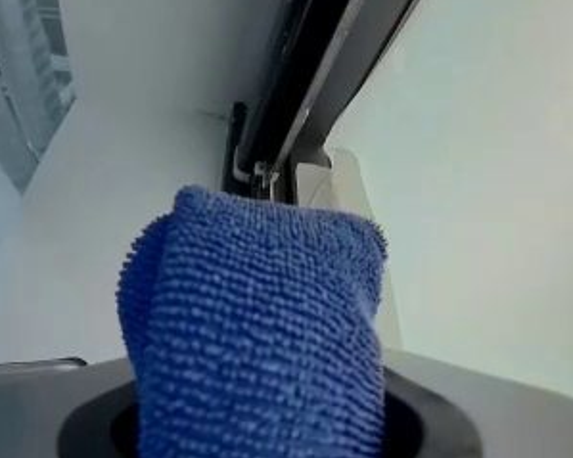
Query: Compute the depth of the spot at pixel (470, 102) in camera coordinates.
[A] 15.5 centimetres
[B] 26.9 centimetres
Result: [A]
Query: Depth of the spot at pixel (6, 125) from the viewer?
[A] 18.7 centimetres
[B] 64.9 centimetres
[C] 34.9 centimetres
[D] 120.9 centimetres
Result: [B]
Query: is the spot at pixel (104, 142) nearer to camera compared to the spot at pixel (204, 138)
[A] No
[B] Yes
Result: [B]
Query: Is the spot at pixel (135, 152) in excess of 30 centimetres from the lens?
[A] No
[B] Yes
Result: [B]
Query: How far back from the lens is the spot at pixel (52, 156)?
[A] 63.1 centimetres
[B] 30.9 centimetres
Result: [B]
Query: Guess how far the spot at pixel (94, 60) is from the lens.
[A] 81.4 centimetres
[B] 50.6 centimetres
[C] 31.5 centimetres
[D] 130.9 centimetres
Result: [C]
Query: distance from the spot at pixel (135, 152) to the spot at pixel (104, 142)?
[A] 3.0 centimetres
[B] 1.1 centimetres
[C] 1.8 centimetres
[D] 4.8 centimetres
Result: [D]
